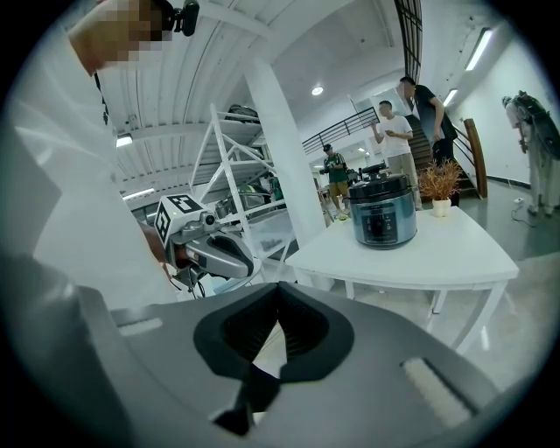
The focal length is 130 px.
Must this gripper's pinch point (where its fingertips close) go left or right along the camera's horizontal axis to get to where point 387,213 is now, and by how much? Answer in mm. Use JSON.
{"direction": "right", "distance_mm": 333}

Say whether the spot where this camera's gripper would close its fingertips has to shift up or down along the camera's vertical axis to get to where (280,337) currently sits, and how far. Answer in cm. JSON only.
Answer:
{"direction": "down", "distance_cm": 98.9}

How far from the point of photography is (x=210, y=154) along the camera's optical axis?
4.700ft

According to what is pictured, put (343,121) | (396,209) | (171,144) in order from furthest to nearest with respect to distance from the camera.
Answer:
1. (343,121)
2. (171,144)
3. (396,209)

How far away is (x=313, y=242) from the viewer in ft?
2.29

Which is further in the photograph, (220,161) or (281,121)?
(220,161)

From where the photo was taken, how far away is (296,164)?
1.12m

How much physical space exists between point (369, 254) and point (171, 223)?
55.9 centimetres

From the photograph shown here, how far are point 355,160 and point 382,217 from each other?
722.6cm

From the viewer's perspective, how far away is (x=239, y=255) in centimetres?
19.2

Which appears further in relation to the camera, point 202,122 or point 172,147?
point 172,147

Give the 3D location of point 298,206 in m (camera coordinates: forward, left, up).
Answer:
(1.161, -0.157, 0.107)

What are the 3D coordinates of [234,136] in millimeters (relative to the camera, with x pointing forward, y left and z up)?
(1278, 518, 906)

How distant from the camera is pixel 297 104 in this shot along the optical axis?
17.632 ft

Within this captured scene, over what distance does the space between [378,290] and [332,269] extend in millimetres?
1042

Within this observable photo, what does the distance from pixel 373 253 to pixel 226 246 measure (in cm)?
47.8

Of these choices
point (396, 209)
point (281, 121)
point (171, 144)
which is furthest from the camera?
point (171, 144)

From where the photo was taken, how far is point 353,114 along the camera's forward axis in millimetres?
4573

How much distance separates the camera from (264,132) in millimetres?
1139

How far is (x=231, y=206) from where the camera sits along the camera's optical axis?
1.48 meters

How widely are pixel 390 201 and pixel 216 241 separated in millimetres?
466

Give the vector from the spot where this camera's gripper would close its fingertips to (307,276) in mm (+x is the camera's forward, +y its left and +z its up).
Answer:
(500, -136, -225)

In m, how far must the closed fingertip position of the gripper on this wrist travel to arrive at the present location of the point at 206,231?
0.17

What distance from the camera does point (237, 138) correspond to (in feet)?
4.40

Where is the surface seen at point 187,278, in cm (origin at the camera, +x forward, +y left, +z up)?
(19.8, 16.9, -10.8)

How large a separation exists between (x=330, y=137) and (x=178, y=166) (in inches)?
256.45

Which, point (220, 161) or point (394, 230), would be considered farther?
point (220, 161)
